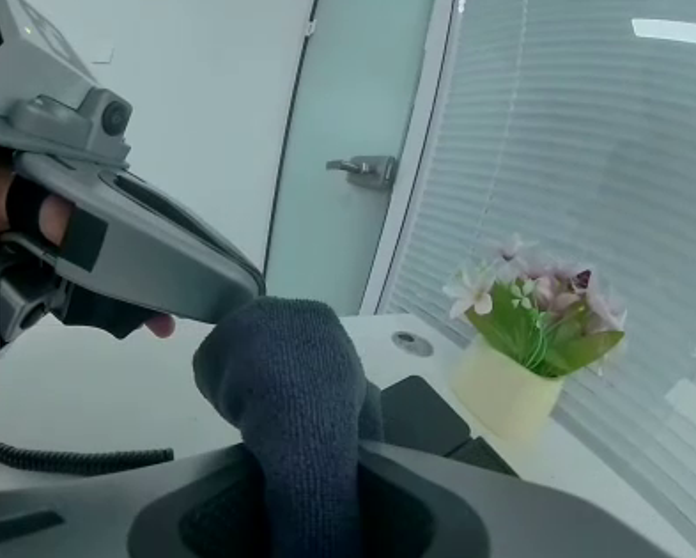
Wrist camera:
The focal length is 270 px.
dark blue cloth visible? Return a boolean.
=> true
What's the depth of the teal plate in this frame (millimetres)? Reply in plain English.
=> This photo doesn't show any teal plate.
